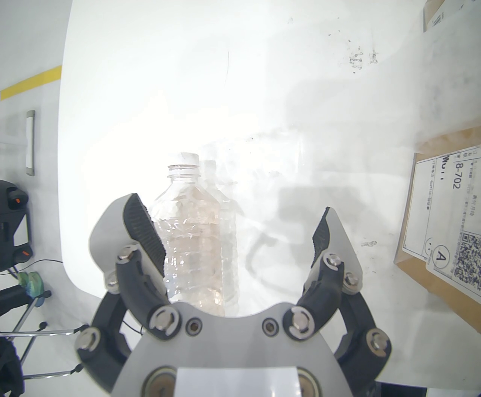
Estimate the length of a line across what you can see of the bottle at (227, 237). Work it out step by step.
Physical span ≈ 16.3 cm
Edge pixels: (214, 161), (238, 301)
Apparent span = sqrt((238 - 214)^2 + (301 - 161)^2) = 142 px
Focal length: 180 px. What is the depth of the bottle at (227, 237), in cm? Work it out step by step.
Depth = focal length * physical span / apparent span = 180 * 16.3 / 142 = 20.7 cm
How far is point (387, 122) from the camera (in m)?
0.149
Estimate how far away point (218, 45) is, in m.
0.182
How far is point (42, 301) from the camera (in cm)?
134.5
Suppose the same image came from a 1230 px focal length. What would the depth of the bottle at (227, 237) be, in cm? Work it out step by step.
Depth = focal length * physical span / apparent span = 1230 * 16.3 / 142 = 141.2 cm
